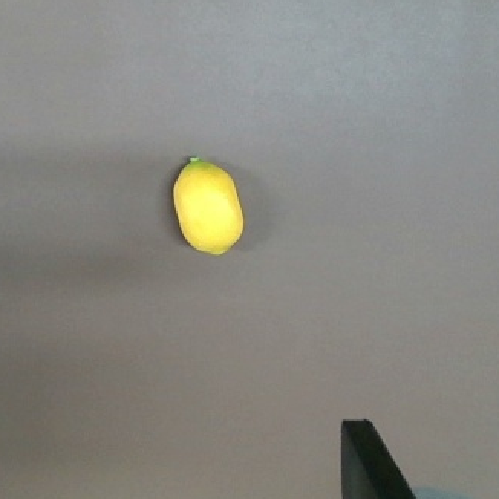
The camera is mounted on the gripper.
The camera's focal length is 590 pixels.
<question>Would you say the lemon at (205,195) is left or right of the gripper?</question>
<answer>For the lemon at (205,195), it's right.</answer>
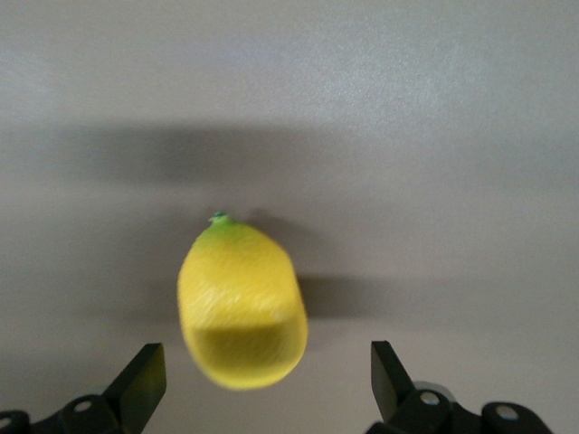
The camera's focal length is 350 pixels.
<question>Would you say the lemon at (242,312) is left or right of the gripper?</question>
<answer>For the lemon at (242,312), it's left.</answer>
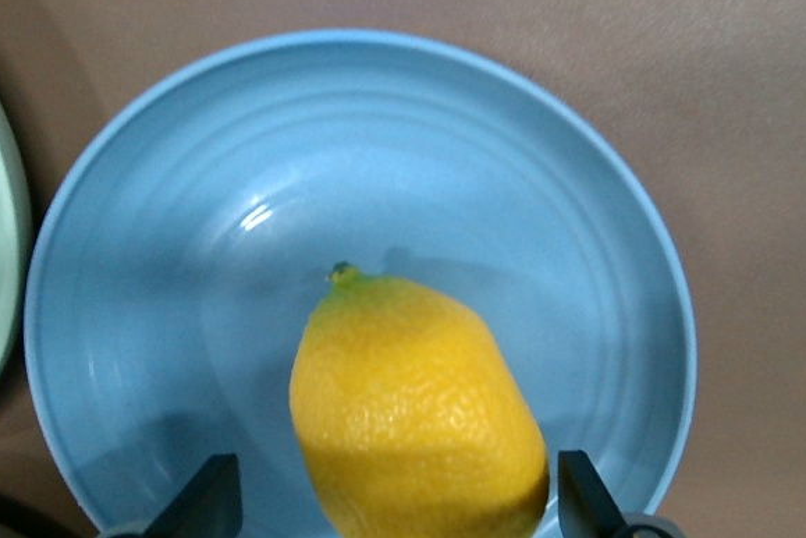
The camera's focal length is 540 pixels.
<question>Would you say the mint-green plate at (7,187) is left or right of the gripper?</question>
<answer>For the mint-green plate at (7,187), it's left.</answer>
